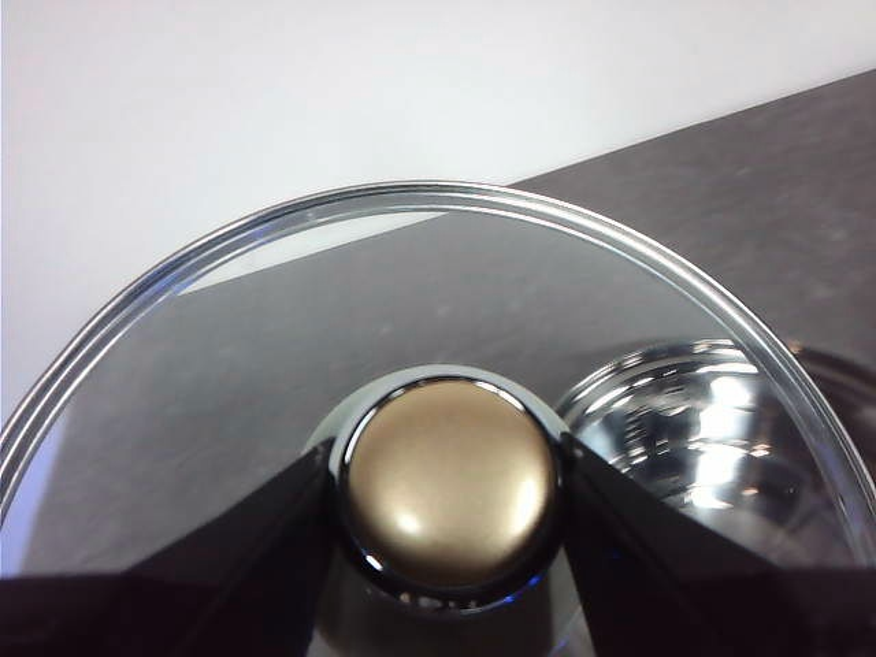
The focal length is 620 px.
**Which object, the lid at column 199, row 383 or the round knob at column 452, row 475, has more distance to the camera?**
the lid

